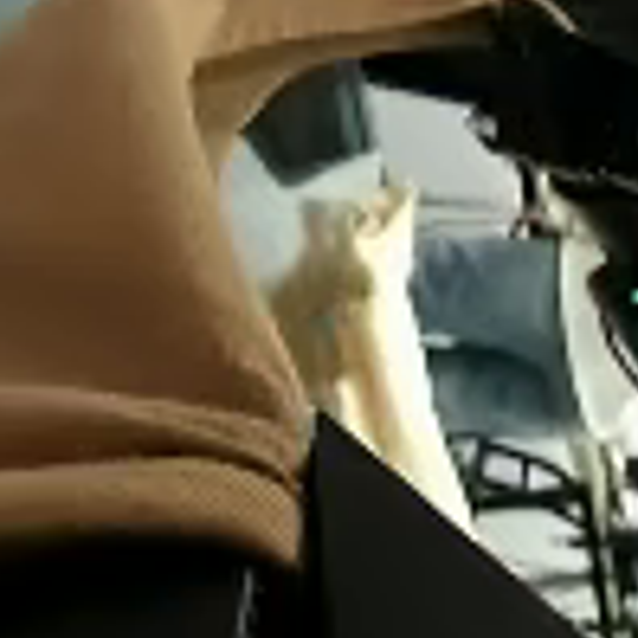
The estimated depth of the spot at pixel (x=428, y=261) from the camera is 2.6 m.
Comparing how far the spot at pixel (x=609, y=525) and the spot at pixel (x=273, y=254) are from the camera, the farther is the spot at pixel (x=609, y=525).
The spot at pixel (x=389, y=203) and the spot at pixel (x=273, y=170) sit about 0.2 m from each other.
From the lens, the spot at pixel (x=628, y=551) is about 3.0 m away.
